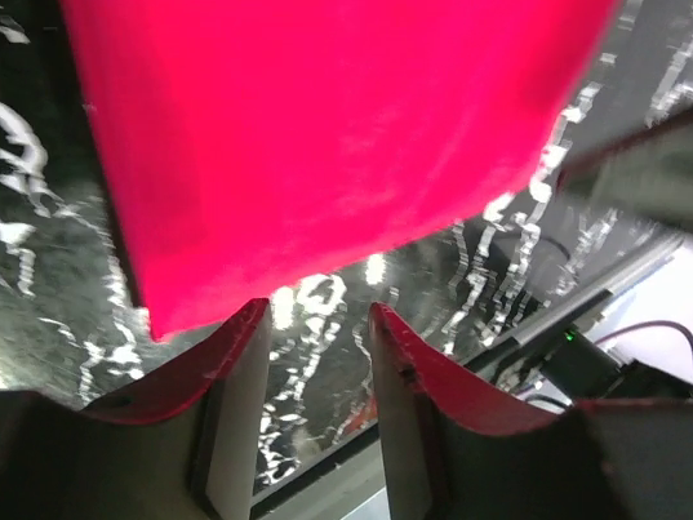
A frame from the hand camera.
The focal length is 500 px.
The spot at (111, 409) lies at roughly 6.9 cm from the camera.
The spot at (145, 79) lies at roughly 12.6 cm from the camera.
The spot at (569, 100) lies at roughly 27.8 cm from the camera.
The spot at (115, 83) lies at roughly 12.3 cm from the camera.
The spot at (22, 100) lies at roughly 11.6 cm from the camera.
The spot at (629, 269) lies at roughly 61.3 cm from the camera.
